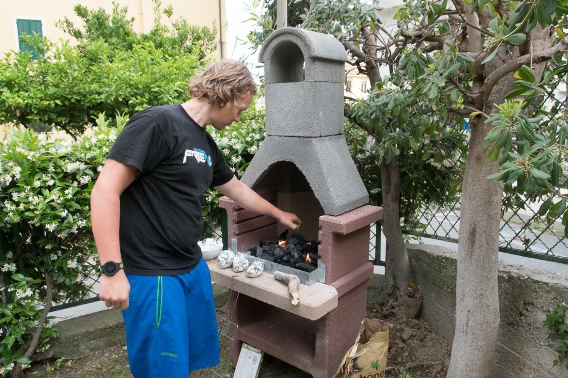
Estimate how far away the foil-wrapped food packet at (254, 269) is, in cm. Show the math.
Edge pixels: (247, 269), (264, 269)
Actual span ≈ 11.3 cm
Apparent span = 264 - 247 = 17 px
Focal length ≈ 400 px
Distance from the camera = focal length * actual span / apparent span = 400 * 11.3 / 17 = 265.9 cm
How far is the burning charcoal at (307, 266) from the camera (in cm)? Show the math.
Edge pixels: (295, 265), (316, 268)
Actual span ≈ 14.4 cm
Apparent span = sqrt((316 - 295)^2 + (268 - 265)^2) = 21 px
Distance from the camera = focal length * actual span / apparent span = 400 * 14.4 / 21 = 274.3 cm
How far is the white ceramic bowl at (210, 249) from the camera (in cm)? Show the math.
Edge pixels: (201, 252), (223, 244)
Actual span ≈ 17.1 cm
Apparent span = sqrt((223 - 201)^2 + (252 - 244)^2) = 23 px
Distance from the camera = focal length * actual span / apparent span = 400 * 17.1 / 23 = 297.4 cm
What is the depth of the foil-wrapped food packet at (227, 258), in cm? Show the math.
Edge pixels: (225, 249), (225, 268)
Actual span ≈ 13.4 cm
Apparent span = 268 - 249 = 19 px
Distance from the camera = focal length * actual span / apparent span = 400 * 13.4 / 19 = 282.1 cm
